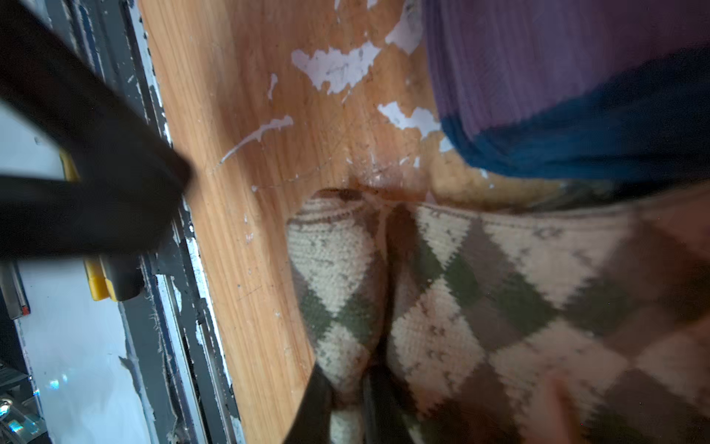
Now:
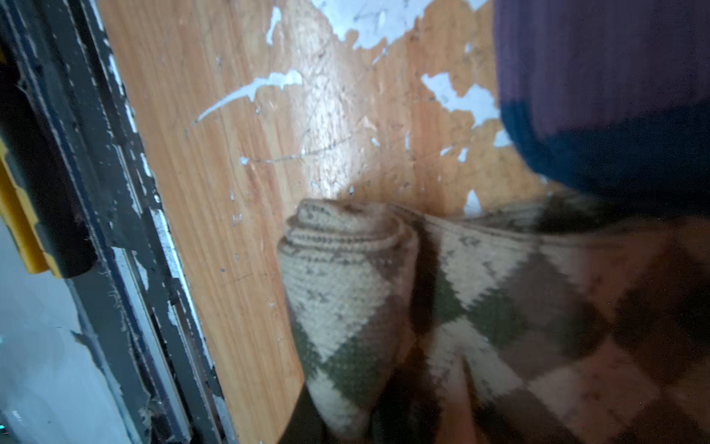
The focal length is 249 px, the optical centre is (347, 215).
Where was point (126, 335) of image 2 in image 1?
[161, 356]
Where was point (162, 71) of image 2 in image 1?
[198, 129]
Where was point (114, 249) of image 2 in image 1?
[158, 276]
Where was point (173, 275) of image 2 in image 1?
[201, 296]
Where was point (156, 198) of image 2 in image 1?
[191, 228]
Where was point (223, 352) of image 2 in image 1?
[239, 367]
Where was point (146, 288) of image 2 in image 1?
[180, 309]
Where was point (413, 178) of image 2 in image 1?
[381, 186]
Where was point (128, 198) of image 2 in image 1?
[171, 231]
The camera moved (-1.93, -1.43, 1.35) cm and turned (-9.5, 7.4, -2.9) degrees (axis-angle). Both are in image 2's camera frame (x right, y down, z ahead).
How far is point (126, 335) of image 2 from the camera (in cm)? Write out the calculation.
Match in image 1: (161, 356)
Lens distortion: small, but non-square pixels can throw off triangulation
Depth by eye: about 17.0 cm
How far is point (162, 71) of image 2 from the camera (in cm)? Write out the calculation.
Match in image 1: (198, 129)
Lens distortion: small, but non-square pixels can throw off triangulation
Depth by eye: about 10.2 cm
